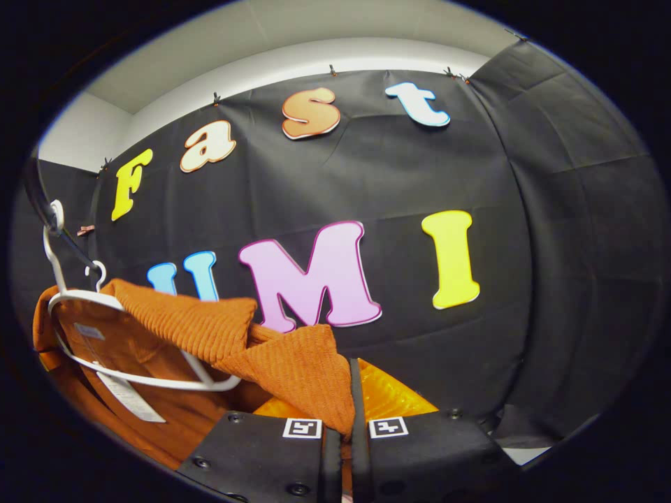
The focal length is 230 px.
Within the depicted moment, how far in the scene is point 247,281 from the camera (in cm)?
57.9

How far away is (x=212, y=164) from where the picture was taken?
608mm

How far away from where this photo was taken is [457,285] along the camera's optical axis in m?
0.548

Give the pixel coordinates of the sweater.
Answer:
(305, 374)

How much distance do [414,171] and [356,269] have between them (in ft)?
1.174

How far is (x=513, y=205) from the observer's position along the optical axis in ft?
1.832

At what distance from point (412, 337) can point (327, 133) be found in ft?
2.359

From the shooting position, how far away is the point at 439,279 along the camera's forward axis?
55.2 cm

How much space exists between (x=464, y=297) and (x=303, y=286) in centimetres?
45.0

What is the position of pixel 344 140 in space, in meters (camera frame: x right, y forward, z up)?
(0.026, 0.591, 0.376)

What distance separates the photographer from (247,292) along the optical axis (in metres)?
0.578

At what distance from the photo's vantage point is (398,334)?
1.797 ft

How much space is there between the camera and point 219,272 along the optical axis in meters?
0.584

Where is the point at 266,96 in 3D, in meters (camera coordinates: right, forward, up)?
(-0.268, 0.625, 0.673)

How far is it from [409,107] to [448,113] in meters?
0.153
